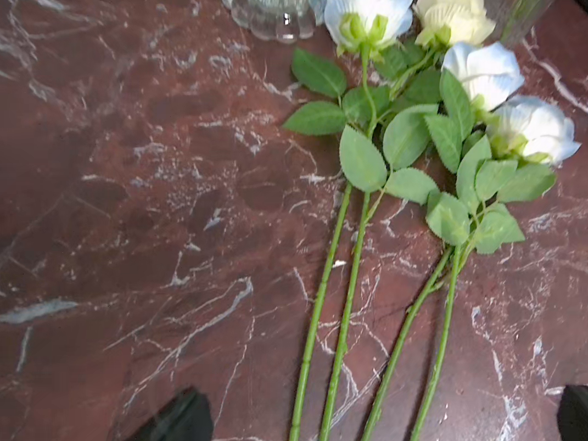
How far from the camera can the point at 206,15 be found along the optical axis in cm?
33.5

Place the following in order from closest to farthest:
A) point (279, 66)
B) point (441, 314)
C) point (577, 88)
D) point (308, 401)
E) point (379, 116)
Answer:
1. point (308, 401)
2. point (441, 314)
3. point (379, 116)
4. point (279, 66)
5. point (577, 88)

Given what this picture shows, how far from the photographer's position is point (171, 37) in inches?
12.80

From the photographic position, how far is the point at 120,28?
1.054 ft

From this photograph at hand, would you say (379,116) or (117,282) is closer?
(117,282)

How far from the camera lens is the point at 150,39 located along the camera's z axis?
322 mm

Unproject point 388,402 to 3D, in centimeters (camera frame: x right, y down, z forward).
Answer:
(6.9, 12.1, 26.3)

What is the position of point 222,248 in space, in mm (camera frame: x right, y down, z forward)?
(-46, 18, 282)

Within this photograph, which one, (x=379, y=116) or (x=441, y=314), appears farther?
(x=379, y=116)

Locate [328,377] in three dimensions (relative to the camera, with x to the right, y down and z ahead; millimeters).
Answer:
(26, 101, 265)

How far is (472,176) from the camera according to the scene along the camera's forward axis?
0.285 metres

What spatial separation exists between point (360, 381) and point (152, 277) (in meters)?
0.154

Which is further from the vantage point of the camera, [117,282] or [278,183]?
[278,183]

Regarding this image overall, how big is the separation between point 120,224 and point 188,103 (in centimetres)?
9.7

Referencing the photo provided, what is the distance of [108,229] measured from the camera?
279mm

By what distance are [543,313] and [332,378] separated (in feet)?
0.642

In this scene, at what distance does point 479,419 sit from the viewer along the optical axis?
0.264m

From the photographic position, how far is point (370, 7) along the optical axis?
290 millimetres

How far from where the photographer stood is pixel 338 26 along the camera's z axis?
31.5 cm

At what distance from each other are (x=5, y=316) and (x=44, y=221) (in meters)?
0.053

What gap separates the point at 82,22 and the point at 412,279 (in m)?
0.315

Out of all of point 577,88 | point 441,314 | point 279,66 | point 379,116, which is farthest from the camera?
point 577,88

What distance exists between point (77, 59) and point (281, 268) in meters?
0.207
